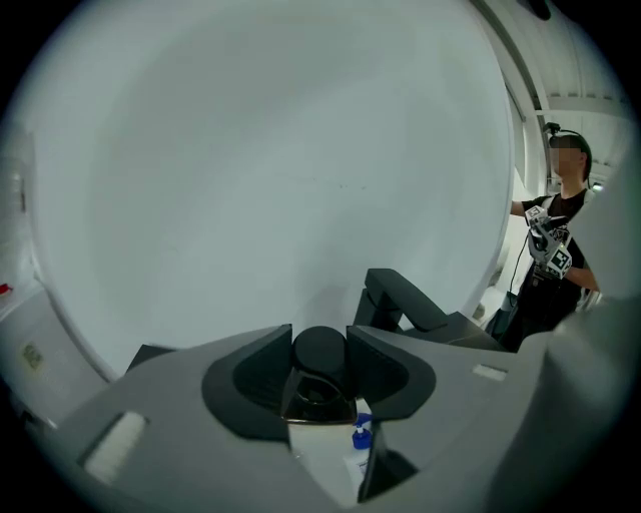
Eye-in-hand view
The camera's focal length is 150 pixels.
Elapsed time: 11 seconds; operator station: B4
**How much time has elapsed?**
11 seconds have elapsed.

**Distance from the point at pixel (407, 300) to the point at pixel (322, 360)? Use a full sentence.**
A string stretched from the point at pixel (322, 360) to the point at pixel (407, 300) would measure 9.4 cm.

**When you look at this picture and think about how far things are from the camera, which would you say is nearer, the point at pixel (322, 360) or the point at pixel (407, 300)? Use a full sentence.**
Of the point at pixel (407, 300) and the point at pixel (322, 360), the one nearer the lens is the point at pixel (322, 360).

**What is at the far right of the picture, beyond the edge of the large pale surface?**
A person in dark clothes

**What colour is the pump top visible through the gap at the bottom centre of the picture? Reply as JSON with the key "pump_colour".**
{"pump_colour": "blue"}

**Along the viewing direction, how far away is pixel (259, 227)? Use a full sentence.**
The distance between the camera and pixel (259, 227) comes out to 16.5 cm.

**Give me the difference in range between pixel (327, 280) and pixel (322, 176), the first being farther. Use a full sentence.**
In this image, pixel (327, 280) is behind pixel (322, 176) by roughly 4.9 cm.

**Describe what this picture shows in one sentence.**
A fisheye view over a grey and black gripper shows a large pale round surface, a blue-topped pump bottle seen through the gripper's gap, and a person in dark clothes wearing headgear on the right.

